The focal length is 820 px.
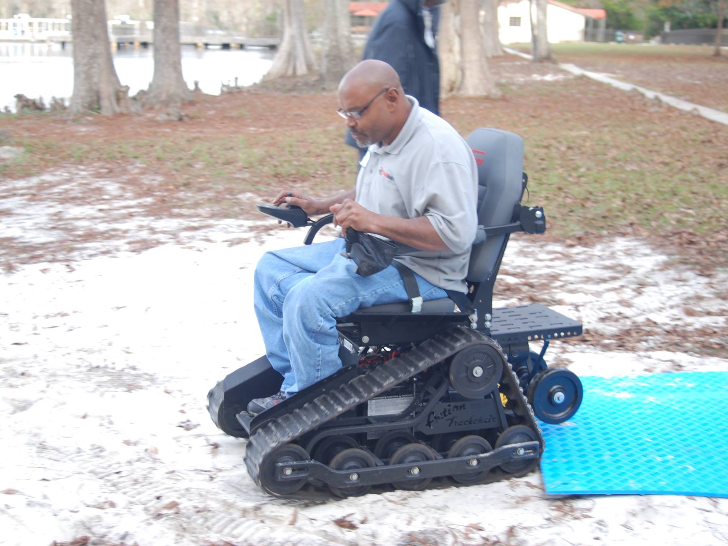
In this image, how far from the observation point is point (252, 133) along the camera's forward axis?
47.3ft

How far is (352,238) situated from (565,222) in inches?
214

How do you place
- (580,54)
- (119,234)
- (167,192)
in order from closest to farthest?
(119,234) < (167,192) < (580,54)

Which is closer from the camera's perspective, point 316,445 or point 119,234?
point 316,445

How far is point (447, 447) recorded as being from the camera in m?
3.70

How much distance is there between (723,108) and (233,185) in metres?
13.1

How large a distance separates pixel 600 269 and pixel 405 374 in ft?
13.0

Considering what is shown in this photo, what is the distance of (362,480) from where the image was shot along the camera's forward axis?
3426 mm

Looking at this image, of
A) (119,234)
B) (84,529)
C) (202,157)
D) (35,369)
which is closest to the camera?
(84,529)

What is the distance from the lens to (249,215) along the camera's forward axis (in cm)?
858

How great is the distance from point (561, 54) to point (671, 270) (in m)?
47.4

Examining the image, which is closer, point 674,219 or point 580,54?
point 674,219

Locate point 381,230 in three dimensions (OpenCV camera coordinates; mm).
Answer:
(69, -171, 3314)

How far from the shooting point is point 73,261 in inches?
271

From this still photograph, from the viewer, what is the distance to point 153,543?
10.1 ft

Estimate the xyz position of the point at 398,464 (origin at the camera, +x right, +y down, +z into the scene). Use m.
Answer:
(0.15, 0.81, 3.49)

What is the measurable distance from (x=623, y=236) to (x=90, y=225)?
520 cm

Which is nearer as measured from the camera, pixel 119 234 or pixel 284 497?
pixel 284 497

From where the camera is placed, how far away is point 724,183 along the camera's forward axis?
32.7 feet

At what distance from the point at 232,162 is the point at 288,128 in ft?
13.7

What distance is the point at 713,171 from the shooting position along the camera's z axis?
1063cm

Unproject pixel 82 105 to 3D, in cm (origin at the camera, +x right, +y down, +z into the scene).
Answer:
(-559, -332, 1616)

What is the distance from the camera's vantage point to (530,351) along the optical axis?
13.1 feet
